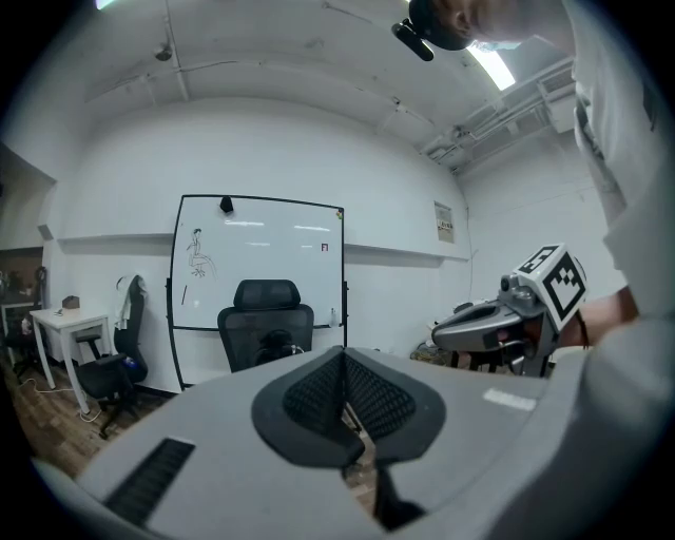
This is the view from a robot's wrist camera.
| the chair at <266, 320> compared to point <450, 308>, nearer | the chair at <266, 320> |
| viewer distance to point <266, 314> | 822 millimeters |
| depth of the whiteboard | 966 millimeters |
